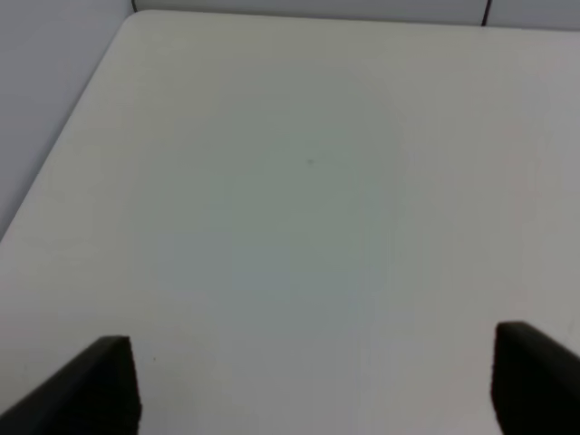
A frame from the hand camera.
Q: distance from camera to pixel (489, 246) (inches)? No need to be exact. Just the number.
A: 16
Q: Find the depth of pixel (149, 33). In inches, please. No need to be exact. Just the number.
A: 23
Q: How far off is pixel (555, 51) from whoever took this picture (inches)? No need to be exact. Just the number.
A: 22
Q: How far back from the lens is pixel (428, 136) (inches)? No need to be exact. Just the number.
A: 19
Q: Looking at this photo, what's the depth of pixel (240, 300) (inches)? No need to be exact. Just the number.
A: 15
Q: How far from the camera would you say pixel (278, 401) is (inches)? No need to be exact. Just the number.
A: 13
